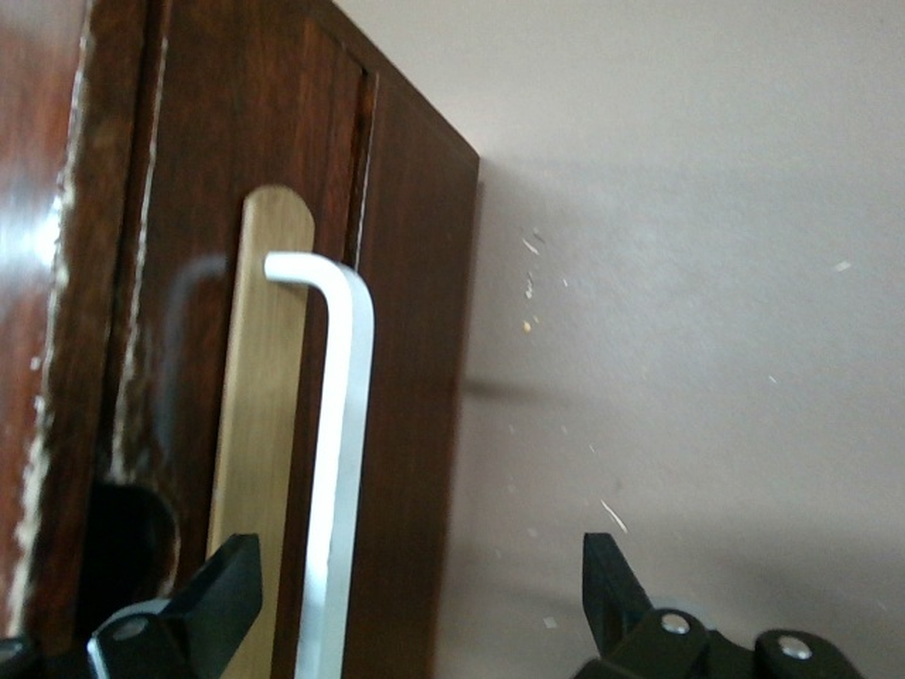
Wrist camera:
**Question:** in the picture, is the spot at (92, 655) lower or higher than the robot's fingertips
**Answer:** Lower

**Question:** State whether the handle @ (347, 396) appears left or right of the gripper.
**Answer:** Left

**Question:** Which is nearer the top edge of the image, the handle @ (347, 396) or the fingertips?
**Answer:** The handle @ (347, 396)

